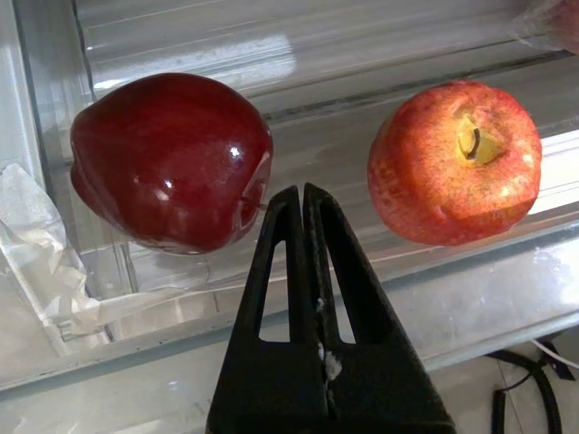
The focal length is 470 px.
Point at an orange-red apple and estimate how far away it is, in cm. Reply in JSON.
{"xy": [453, 162], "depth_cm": 19.0}
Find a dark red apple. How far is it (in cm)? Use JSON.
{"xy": [170, 162], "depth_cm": 18.2}
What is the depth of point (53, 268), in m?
0.197
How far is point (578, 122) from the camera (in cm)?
28.7
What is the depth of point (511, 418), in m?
1.042
